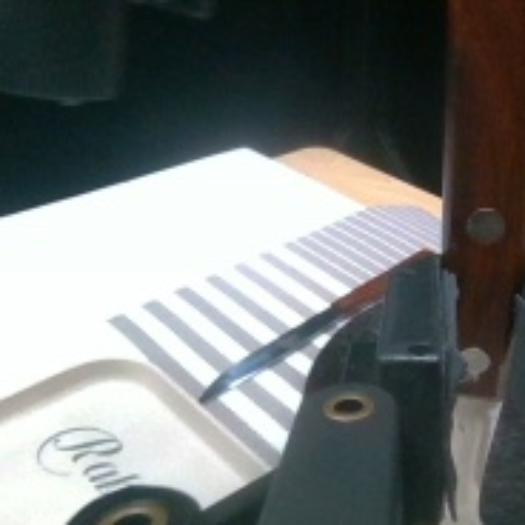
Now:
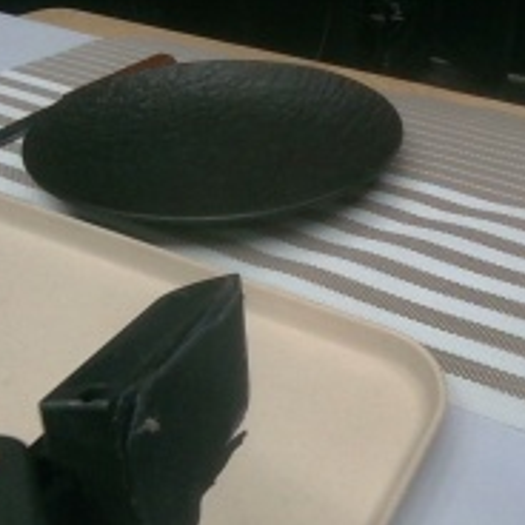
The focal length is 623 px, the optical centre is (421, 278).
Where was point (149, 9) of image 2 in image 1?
[376, 102]
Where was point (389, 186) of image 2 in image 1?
out of view
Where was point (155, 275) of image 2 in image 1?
out of view
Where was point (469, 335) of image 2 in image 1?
out of view
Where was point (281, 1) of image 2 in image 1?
hidden
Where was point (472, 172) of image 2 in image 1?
out of view
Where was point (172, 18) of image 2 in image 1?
[395, 111]
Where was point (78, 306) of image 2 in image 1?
out of view
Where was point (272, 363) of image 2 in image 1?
out of view
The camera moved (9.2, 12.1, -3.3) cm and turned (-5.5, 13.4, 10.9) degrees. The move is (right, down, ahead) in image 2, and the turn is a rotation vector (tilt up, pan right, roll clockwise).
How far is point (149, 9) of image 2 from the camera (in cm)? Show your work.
Same point in image 1: (376, 102)
Lens distortion: small
With the camera's turn undone = (376, 102) rotated by (5.5, -13.4, -10.9) degrees = (179, 52)
Shift in y = 52 - 9 = 43 px
Pixels from centre = 52 - 278 = -226 px
Depth = (focal length * move down - pixels from centre * move ahead) / shift = (623 * 12.1 - (-226) * (-3.3)) / 43 = (7538.3 - 745.8) / 43 = 6792.5 / 43 = 158.0 cm
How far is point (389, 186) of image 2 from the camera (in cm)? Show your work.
Same point in image 1: out of view, so can't triangulate
Depth by eye ~ 36.0 cm
